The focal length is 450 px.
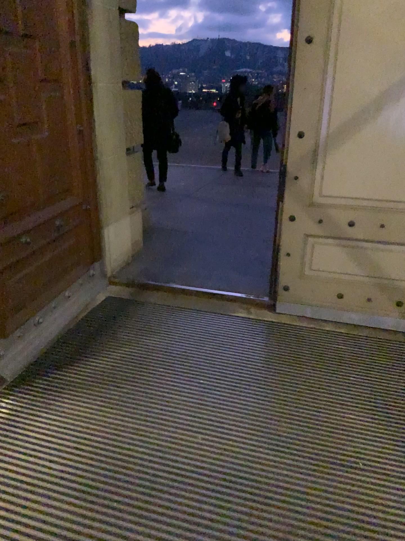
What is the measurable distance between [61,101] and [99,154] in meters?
0.59

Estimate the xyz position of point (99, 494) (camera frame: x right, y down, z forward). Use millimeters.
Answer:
(-406, 909, 1780)

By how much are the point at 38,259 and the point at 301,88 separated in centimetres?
187

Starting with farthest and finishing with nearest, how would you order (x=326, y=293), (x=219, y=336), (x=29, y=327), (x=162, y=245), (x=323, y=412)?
(x=162, y=245), (x=326, y=293), (x=219, y=336), (x=29, y=327), (x=323, y=412)

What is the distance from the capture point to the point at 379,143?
2674 millimetres

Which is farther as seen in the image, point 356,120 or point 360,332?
point 360,332

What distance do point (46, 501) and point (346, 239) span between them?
87.9 inches

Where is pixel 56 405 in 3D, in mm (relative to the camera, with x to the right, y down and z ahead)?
(-727, 708, 2256)

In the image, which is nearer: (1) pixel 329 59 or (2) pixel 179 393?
(2) pixel 179 393

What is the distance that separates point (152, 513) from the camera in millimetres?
1702

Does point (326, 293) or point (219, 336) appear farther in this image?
point (326, 293)

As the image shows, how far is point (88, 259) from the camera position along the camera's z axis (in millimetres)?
3342

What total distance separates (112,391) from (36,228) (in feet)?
3.34

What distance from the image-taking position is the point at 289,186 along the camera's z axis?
293 centimetres

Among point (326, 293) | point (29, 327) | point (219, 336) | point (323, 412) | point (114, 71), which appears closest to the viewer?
point (323, 412)

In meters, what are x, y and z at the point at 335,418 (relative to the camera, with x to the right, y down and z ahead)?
(0.65, 0.75, 2.19)

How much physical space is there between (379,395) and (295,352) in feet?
1.79

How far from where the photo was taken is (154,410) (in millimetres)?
2242

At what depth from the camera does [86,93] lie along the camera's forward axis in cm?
303

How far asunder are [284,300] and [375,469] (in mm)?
1464

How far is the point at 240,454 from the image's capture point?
6.49 feet

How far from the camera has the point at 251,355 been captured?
271cm

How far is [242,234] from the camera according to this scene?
4770 mm
